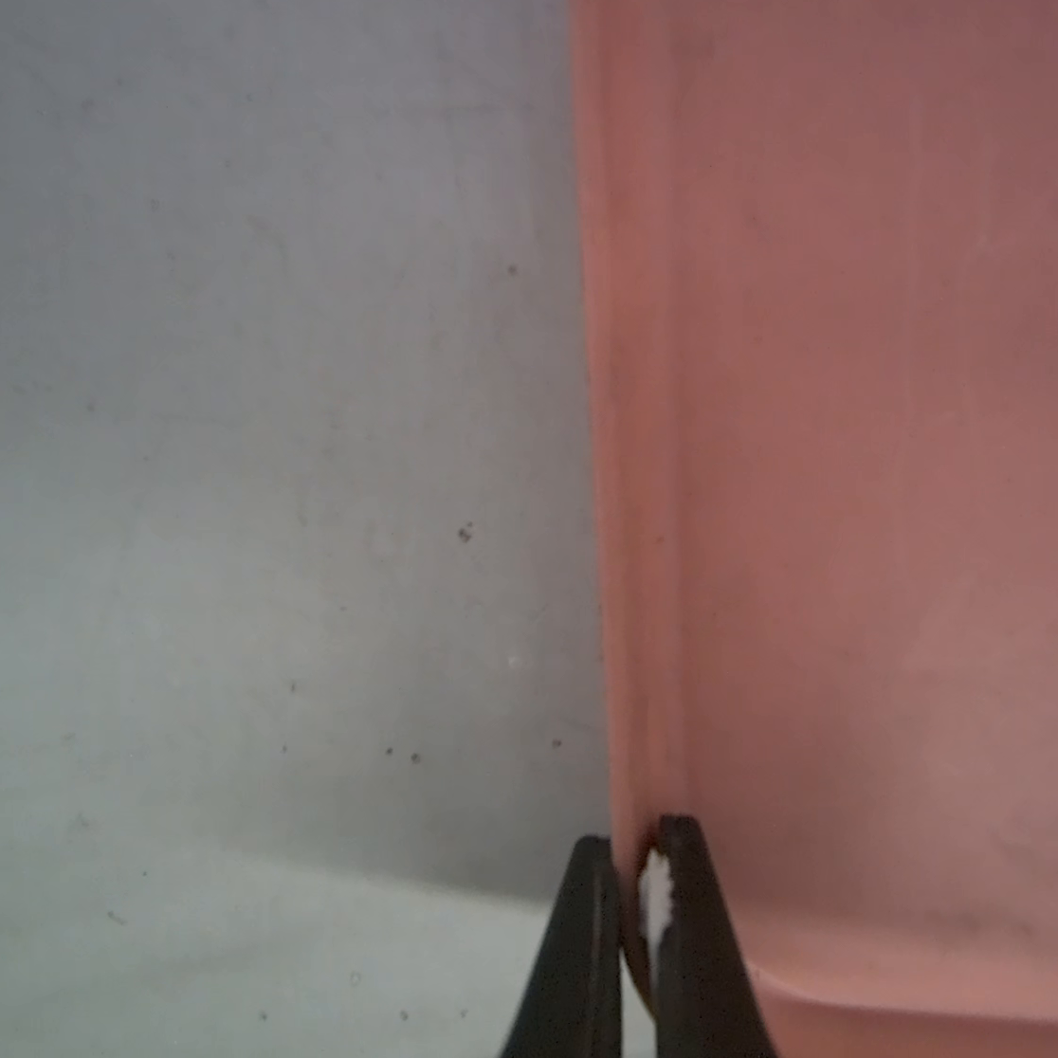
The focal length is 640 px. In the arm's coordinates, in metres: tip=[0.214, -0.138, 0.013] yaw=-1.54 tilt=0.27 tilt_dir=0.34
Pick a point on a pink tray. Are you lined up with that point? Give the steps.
Pink tray: at (1033, 212)
Going straight down, the gripper lands at: (599, 826)
Error right in the image ≈ 0.052 m
Error up in the image ≈ 0.083 m
Image right, in the arm's axes = (cos(yaw), sin(yaw)) = (cos(-1.54), sin(-1.54)) = (0.031, -1.000)
Image up, in the arm's axes = (-sin(yaw), cos(yaw)) = (1.000, 0.031)
Move = error right × image right + error up × image up = 0.052 × (0.031, -1.000) + 0.083 × (1.000, 0.031) = (0.085, -0.049) m
Goal = tip + move = (0.214, -0.138) + (0.085, -0.049) = (0.299, -0.187) m
Length of the move = √(0.085² + (-0.049)²) = 0.098 m
Lined up (within 0.02 m)? 0.098 ≥ 0.02, so no
